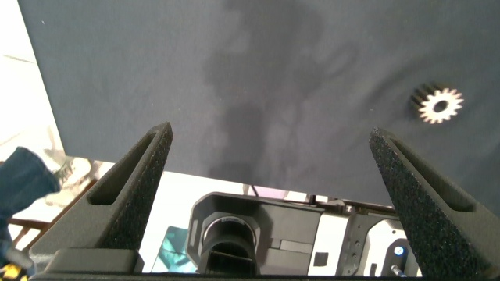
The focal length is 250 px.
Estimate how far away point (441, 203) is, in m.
0.078
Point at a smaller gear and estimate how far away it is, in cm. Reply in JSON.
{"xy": [436, 100], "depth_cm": 27.4}
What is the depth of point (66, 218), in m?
0.070
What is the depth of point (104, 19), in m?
0.267
